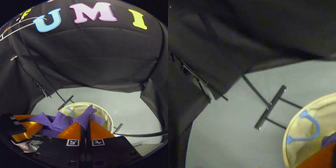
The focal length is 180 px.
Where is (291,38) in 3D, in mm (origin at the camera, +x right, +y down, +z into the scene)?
(183, -244, 809)

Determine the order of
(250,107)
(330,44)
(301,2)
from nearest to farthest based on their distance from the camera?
(301,2) < (330,44) < (250,107)

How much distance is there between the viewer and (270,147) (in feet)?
3.049

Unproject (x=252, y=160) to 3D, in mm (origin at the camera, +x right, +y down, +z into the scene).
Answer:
(-44, 470, 930)

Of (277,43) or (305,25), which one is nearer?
(305,25)

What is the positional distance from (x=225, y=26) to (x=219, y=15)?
0.077m

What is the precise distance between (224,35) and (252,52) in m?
0.207

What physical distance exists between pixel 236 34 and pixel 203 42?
8.31 inches

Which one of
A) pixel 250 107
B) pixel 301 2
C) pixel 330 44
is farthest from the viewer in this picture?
pixel 250 107

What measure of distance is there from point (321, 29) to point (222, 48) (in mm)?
538

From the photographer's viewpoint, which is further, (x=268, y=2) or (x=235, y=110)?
(x=235, y=110)

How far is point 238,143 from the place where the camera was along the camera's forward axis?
101.2 cm

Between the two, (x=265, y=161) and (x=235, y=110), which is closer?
(x=265, y=161)

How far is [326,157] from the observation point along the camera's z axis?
0.374 feet

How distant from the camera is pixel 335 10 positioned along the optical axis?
0.589 metres

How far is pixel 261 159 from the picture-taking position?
0.913 meters

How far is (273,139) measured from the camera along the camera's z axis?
0.947 metres

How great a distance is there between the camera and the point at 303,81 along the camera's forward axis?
1.040m

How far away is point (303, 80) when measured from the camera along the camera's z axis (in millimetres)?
1044

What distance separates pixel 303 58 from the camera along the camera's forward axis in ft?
3.259

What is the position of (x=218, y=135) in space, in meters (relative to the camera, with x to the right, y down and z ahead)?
(-0.246, 0.357, 1.089)

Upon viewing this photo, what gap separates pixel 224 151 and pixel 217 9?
0.849m

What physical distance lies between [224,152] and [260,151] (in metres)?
0.238
